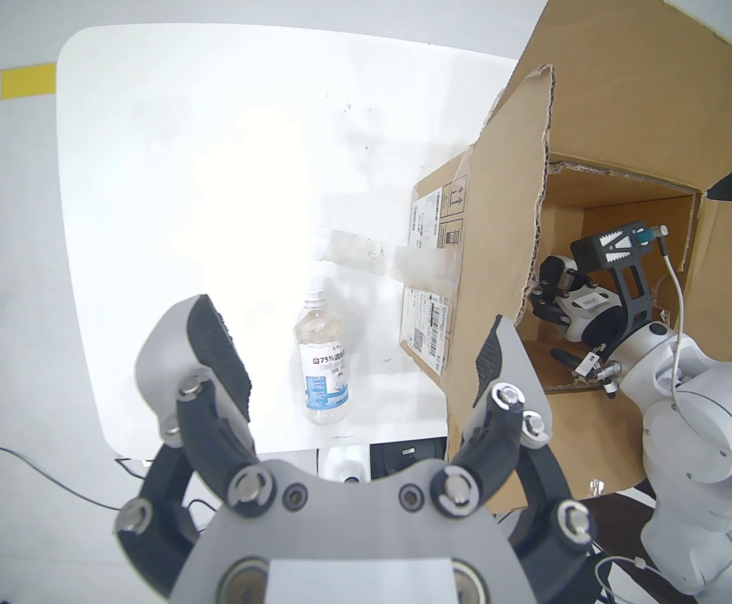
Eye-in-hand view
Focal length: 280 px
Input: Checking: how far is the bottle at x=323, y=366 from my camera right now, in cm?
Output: 35.0
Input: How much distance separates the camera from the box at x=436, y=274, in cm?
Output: 29.5
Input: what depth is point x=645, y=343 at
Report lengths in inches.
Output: 9.8
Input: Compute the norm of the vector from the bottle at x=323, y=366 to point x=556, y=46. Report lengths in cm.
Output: 36.4
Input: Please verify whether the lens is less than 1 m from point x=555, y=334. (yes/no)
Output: Yes
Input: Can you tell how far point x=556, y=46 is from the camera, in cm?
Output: 16.9
